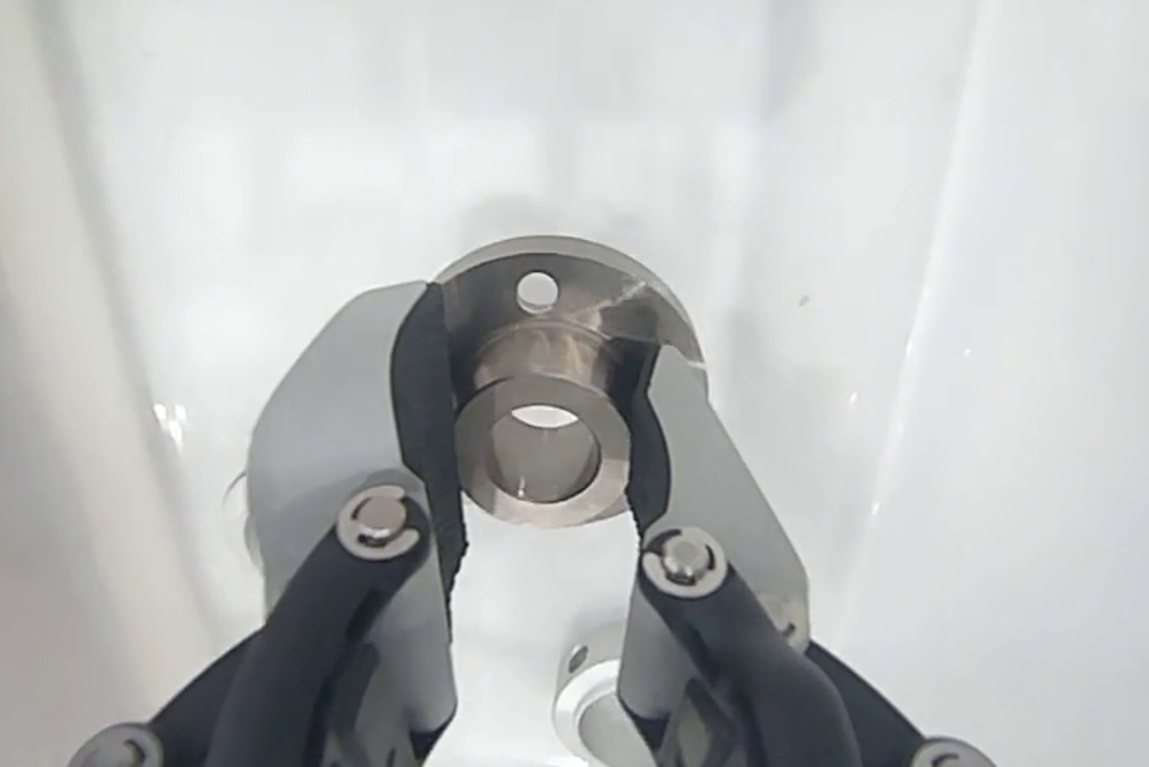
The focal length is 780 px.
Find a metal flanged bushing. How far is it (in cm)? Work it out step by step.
Pixel: (546, 320)
Edge pixels: (562, 239), (590, 521)
Span in the image = √((590 − 562)² + (521 − 239)²) = 283 px
Physical span ≈ 4.8 cm
Depth = focal length × physical span / span in the image = 780 × 4.8 / 283 = 13.2 cm
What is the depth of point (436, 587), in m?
0.09
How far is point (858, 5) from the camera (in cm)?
13.1
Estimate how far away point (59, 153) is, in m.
0.16
